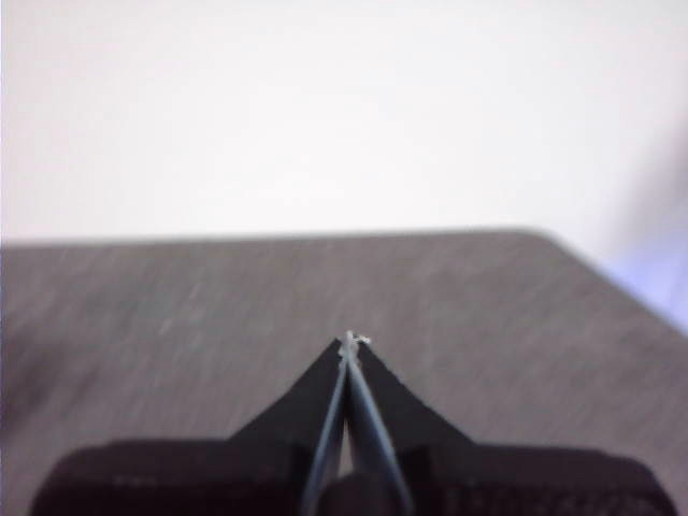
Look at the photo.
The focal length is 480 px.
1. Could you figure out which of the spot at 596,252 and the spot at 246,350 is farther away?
The spot at 596,252
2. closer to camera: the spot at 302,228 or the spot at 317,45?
The spot at 317,45
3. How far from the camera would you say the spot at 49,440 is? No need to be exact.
36 cm
